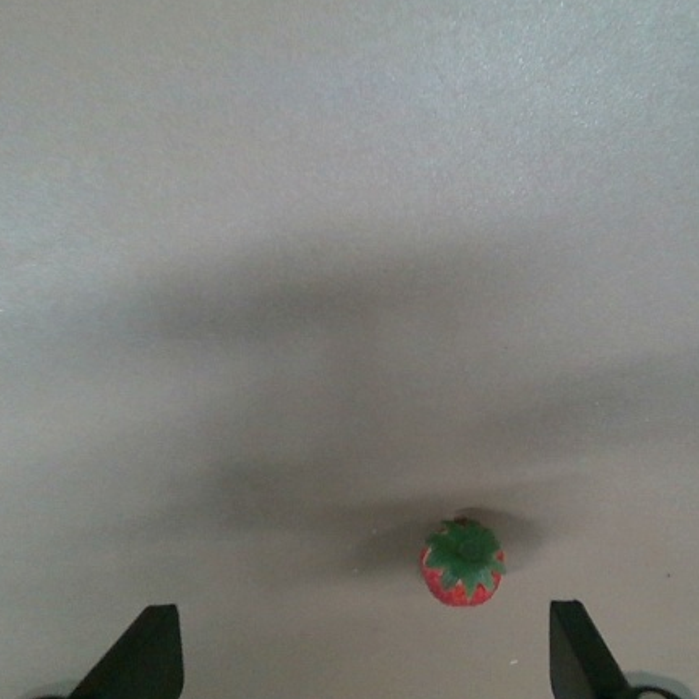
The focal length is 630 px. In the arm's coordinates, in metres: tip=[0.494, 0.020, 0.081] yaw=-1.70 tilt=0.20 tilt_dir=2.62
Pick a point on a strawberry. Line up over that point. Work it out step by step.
Strawberry: pixel (463, 555)
Spot straight below the gripper: (396, 467)
Error right in the image ≈ 0.027 m
Error up in the image ≈ -0.031 m
Image right, in the arm's axes = (cos(yaw), sin(yaw)) = (cos(-1.70), sin(-1.70)) = (-0.129, -0.992)
Image up, in the arm's axes = (-sin(yaw), cos(yaw)) = (0.992, -0.129)
Move = error right × image right + error up × image up = 0.027 × (-0.129, -0.992) + (-0.031) × (0.992, -0.129) = (-0.034, -0.023) m
Goal = tip + move = (0.494, 0.020) + (-0.034, -0.023) = (0.460, -0.003) m
Distance to move = √((-0.034)² + (-0.023)²) = 0.041 m
Lined up already (within 0.02 m)? 0.041 ≥ 0.02, so no
